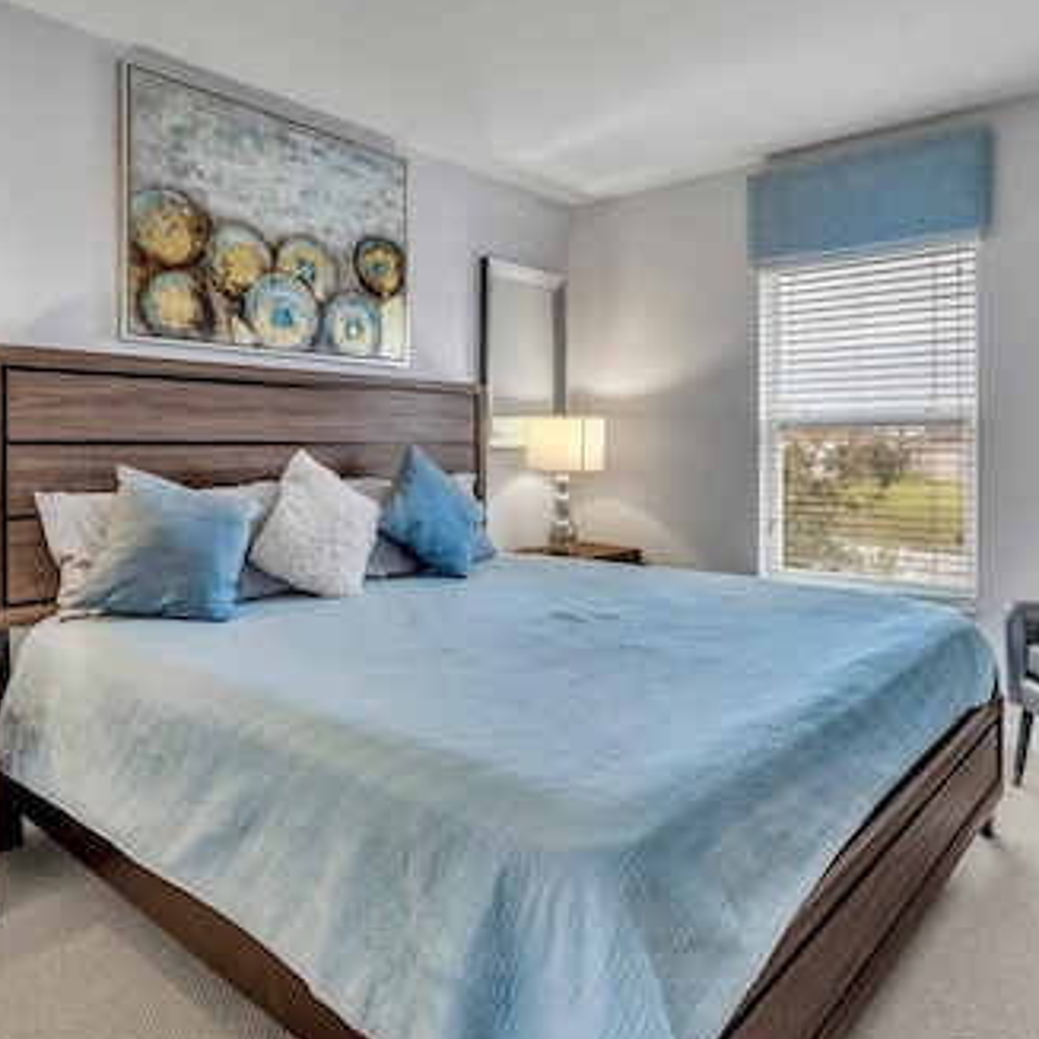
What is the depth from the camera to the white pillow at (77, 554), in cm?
265.6
